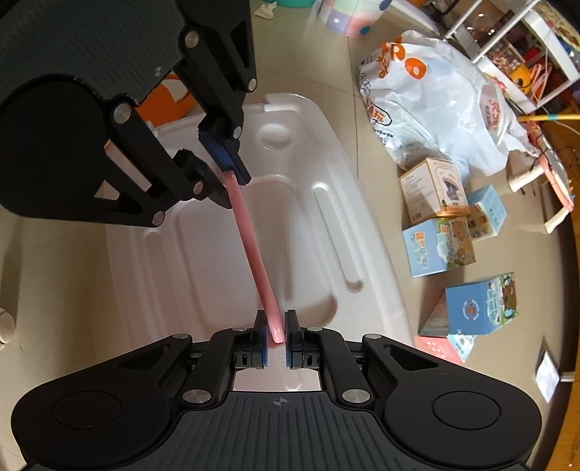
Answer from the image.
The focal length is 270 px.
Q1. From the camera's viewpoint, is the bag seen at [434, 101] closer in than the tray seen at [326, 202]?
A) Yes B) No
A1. B)

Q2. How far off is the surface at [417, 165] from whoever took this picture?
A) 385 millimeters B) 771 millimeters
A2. A)

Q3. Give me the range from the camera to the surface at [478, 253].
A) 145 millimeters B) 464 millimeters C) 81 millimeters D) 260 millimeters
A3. B)

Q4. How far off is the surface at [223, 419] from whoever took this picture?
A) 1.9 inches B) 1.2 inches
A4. A)

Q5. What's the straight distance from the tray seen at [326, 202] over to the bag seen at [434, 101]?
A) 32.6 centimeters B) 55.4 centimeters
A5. A)

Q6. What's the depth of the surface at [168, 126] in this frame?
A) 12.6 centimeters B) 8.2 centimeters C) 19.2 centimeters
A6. C)

